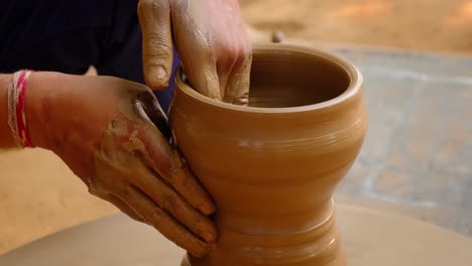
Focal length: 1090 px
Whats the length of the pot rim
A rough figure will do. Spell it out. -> five inches
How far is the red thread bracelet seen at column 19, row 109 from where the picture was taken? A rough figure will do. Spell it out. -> thirty-six inches
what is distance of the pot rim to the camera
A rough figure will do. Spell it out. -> thirty-one inches
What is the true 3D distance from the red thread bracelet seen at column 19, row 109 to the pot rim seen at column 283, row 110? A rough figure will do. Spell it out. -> ten inches
